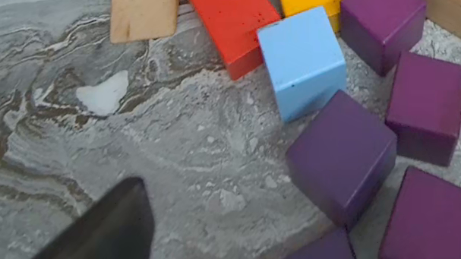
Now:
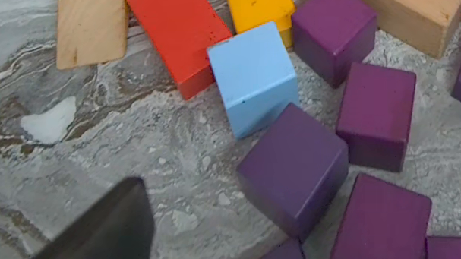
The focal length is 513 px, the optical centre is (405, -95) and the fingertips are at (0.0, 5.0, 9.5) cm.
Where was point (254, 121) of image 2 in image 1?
[301, 105]
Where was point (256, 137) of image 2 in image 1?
[304, 122]
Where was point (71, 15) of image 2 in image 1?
out of view
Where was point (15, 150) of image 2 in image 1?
[71, 119]
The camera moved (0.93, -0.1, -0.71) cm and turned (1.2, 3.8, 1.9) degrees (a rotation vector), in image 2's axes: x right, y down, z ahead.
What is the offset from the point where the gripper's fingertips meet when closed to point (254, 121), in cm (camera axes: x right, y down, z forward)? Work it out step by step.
In image 1: (301, 105)
Lens distortion: small
Corrected for the turn = (301, 105) rotated by (-1.2, -3.8, -1.9) degrees = (271, 125)
Parallax in x = 271 - 254 = 17 px
Pixels from centre = 271 - 405 = -134 px
Depth = (focal length × move right - pixels from centre × move ahead) / parallax = (513 × 0.93 - (-134) × (-0.71)) / 17 = (477.09 - 95.14) / 17 = 381.95 / 17 = 22.5 cm
Right of the camera ≈ -6.7 cm
Down from the camera ≈ 8.9 cm
Offset = (right, down, depth) - fingertips = (-6.7, 8.9, 22.5) - (0.0, 5.0, 9.5) = (-6.7, 3.9, 13.0) cm
Between the fingers? no
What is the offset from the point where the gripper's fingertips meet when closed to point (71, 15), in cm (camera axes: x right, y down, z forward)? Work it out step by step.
In image 1: out of view, so can't triangulate
Depth by eye ≈ 24.7 cm
Right of the camera ≈ -16.2 cm
Down from the camera ≈ 5.0 cm
Offset = (right, down, depth) - fingertips = (-16.2, 5.0, 24.7) - (0.0, 5.0, 9.5) = (-16.2, 0.0, 15.2) cm
Between the fingers? no
